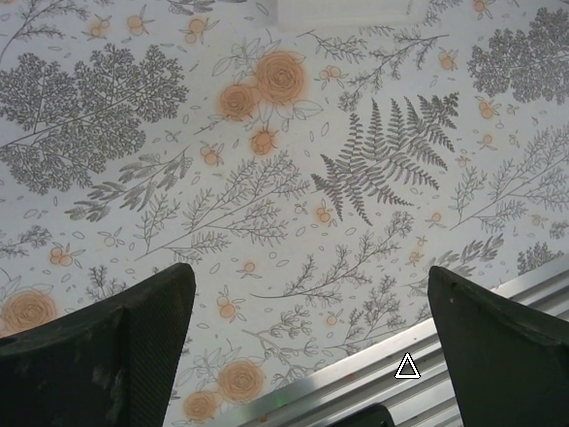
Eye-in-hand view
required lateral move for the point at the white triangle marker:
Right
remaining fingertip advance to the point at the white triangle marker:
5.1cm
